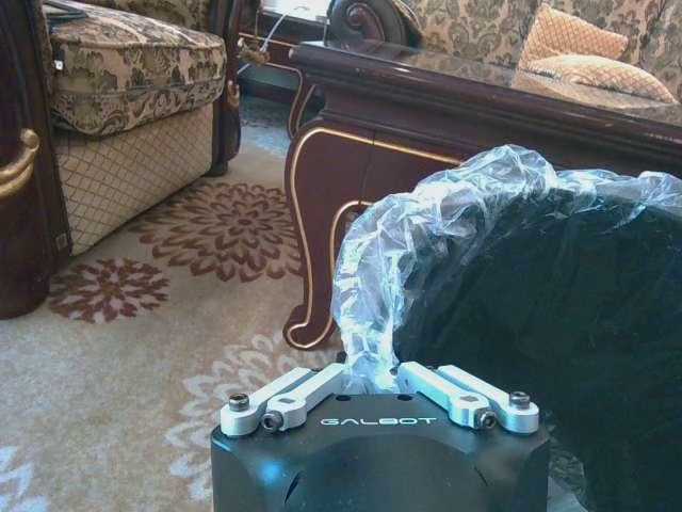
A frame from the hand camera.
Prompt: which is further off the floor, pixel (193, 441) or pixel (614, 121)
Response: pixel (614, 121)

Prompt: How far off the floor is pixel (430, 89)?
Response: 0.491 meters

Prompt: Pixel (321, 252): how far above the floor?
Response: 0.212 meters

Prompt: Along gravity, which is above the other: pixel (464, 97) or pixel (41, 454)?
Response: pixel (464, 97)

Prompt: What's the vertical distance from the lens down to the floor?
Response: 0.549 meters

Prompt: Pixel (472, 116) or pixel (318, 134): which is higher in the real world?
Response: pixel (472, 116)

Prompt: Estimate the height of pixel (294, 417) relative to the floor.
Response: 0.439 meters

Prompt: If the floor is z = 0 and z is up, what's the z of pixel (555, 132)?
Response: 0.476 meters

